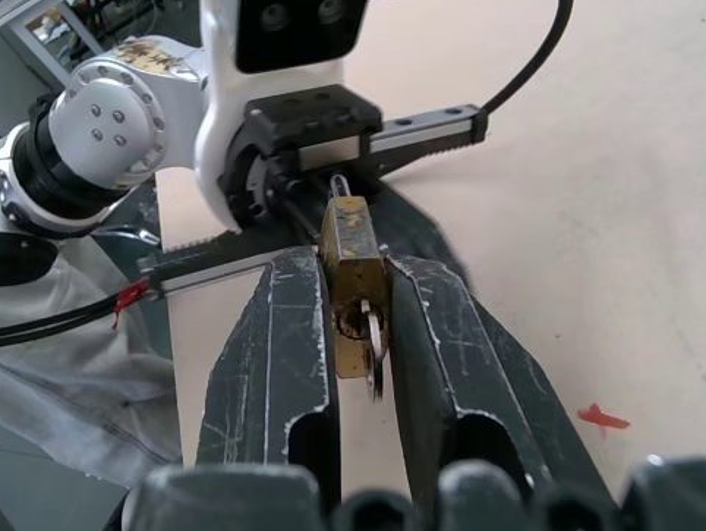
What is the Euclidean distance between the spot at pixel (x=73, y=275) and the spot at pixel (x=306, y=298)? (Unit: centimeters)
around 79 cm
Is the spot at pixel (x=277, y=379) more in the foreground than the brass padlock? (yes/no)
If it isn't there, say None.
yes
How far away from the viewer does the spot at pixel (x=358, y=15) sit? (Unit: centimeters)
around 16 cm
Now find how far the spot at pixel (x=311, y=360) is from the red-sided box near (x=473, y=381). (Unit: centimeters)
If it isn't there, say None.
None
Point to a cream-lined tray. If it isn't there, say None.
None
